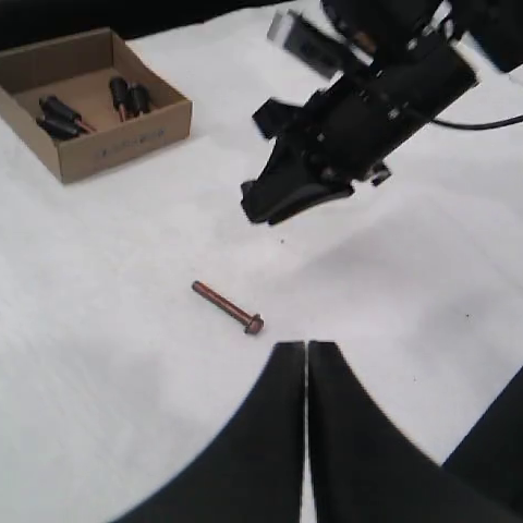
[request] Please work out how wide the box is. (in inches) No need to be exact. Reply in plain English.
[reply] The box has a width of 6 inches.
[request] Could you estimate how far the box is from the camera? (in inches) No need to be exact. Reply in plain English.
[reply] The camera is separated from the box by 21 inches.
[request] what is distance of the bolt to the camera
(in inches) No need to be exact. Reply in plain English.
[reply] The bolt has a depth from the camera of 19 inches.
